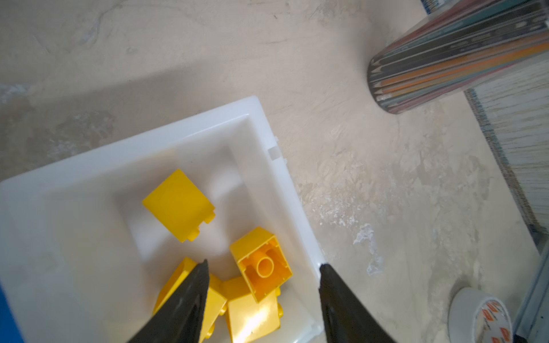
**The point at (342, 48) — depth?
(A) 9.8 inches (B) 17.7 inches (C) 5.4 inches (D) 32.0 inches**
A

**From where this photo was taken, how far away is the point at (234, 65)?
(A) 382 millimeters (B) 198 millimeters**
B

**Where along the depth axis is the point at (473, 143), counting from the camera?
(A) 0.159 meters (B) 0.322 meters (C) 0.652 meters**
B

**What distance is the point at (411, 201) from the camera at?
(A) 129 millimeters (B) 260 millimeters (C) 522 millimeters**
B

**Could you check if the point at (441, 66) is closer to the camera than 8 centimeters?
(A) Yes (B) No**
B

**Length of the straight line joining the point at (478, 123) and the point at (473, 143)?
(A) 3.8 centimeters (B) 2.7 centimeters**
A

